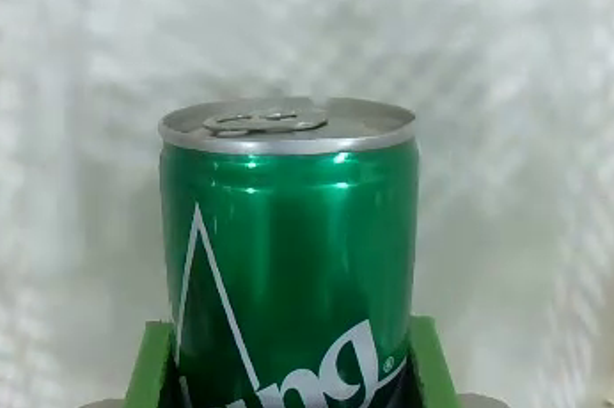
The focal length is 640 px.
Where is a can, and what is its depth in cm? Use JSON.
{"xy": [290, 194], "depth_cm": 10.7}
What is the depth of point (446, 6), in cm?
16.2
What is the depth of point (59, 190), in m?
0.174
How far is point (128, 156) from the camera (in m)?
0.172
